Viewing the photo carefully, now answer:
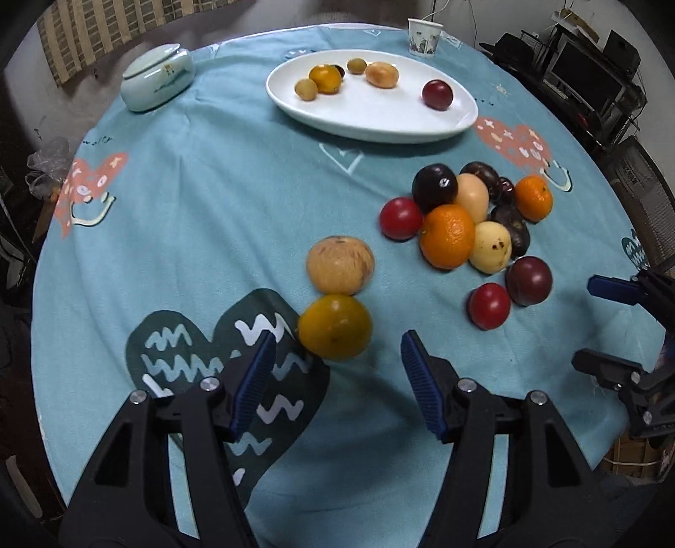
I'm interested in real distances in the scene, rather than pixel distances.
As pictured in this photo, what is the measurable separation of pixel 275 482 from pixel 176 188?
250mm

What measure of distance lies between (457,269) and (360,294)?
0.078 meters

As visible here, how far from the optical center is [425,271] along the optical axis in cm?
18.0

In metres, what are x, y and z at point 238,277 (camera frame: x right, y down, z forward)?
(-0.068, 0.007, 0.169)

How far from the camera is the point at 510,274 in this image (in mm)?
165

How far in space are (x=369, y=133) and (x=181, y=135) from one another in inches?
8.59

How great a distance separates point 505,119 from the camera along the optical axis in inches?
11.18

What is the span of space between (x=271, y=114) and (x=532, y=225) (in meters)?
0.303

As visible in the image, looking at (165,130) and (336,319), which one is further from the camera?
(165,130)

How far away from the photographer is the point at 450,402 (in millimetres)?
70

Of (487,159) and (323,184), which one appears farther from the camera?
(487,159)

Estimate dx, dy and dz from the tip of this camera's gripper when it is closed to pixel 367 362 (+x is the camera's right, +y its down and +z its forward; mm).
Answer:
(19, 23, 21)

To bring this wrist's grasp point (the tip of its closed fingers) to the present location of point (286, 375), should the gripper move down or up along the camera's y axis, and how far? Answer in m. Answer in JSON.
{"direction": "down", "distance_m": 0.031}

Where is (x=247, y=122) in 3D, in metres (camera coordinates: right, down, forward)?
(-0.098, -0.159, 0.238)

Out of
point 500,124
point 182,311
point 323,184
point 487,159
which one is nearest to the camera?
point 182,311

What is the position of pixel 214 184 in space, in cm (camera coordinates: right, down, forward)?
(-10.9, -7.4, 20.4)

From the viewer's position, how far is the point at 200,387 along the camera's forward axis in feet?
0.230

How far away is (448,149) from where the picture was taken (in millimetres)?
237

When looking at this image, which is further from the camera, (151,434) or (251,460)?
(251,460)

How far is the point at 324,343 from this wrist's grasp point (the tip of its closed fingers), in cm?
0.8

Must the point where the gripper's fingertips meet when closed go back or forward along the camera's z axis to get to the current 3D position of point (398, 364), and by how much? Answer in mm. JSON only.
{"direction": "forward", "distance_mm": 21}

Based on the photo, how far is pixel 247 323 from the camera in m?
0.157

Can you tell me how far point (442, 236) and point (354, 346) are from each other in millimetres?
88

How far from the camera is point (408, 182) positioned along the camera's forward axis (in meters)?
0.211

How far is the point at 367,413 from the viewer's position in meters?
0.138

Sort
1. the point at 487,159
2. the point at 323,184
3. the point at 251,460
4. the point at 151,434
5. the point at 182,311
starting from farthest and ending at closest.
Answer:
1. the point at 487,159
2. the point at 323,184
3. the point at 182,311
4. the point at 251,460
5. the point at 151,434

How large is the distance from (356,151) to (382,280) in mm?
127
